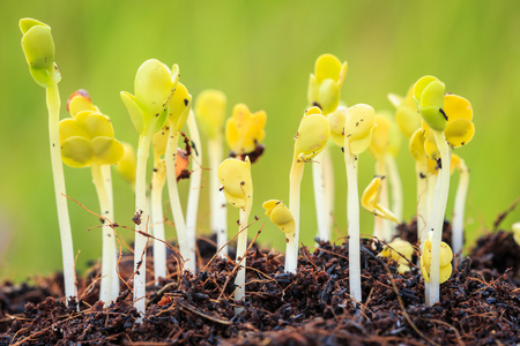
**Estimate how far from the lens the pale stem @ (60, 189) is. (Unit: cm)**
Its depth is about 15.0 centimetres.

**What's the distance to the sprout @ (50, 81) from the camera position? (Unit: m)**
Maybe 0.147 metres.

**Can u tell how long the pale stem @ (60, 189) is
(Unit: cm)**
4.0 centimetres.

